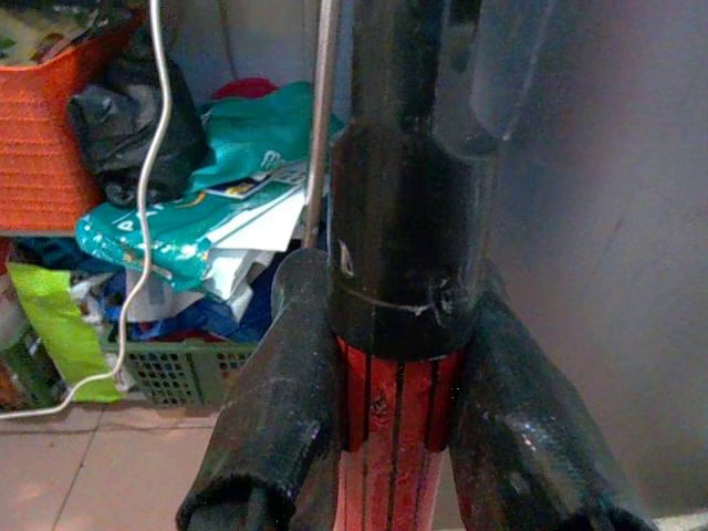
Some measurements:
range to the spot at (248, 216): 585mm.
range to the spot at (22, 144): 509mm.
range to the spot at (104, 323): 724mm.
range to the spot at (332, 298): 66mm.
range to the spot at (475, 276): 62mm.
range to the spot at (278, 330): 68mm.
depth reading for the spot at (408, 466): 78mm.
